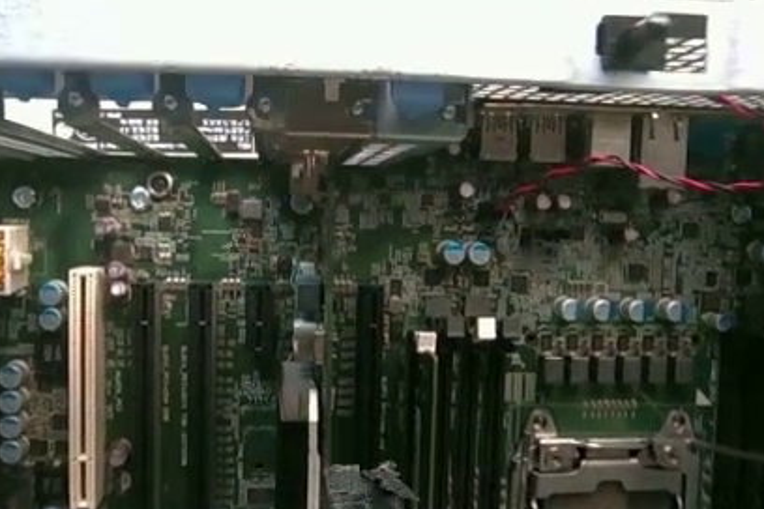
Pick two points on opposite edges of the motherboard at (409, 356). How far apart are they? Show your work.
Actual size ≈ 27.2 cm
Opposite edges: (0, 364), (717, 350)
Size in the image = √((717 − 0)² + (364 − 350)²) = 717 px
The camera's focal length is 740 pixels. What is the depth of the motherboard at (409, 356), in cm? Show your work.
Distance from the camera = focal length × actual size ÷ size in the image = 740 × 27.2 ÷ 717 = 28.1 cm
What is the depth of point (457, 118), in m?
0.165
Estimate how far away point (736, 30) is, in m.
0.127
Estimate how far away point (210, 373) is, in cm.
27.2
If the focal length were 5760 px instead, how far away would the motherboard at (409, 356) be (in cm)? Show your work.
Distance from the camera = focal length × actual size ÷ size in the image = 5760 × 27.2 ÷ 717 = 218.5 cm
